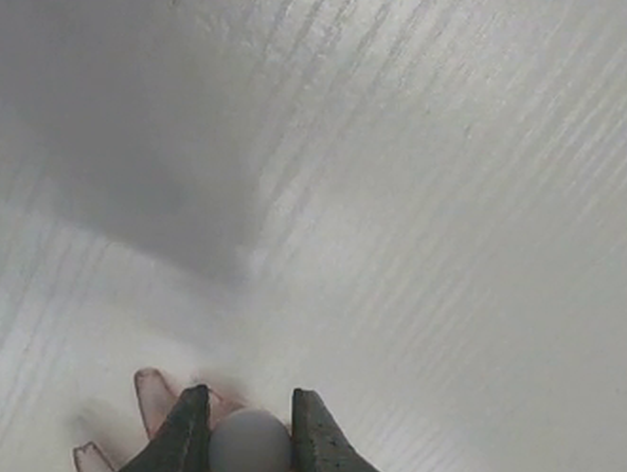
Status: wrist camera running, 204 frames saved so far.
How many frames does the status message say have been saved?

It says 204 frames have been saved.

Does the point at (548, 429) lie beyond 300 mm of the camera?

no

Is the distance from the camera to the small grey round brush cap at (254, 452) greater than the distance to the point at (180, 378)?

no

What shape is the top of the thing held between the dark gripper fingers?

It looks rounded, like a dome.

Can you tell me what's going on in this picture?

A gripper holds an object over a pale, streaky surface, with part of a hand visible near the bottom and a soft shadow at the upper left.

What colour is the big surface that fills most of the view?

Pale grey, almost white

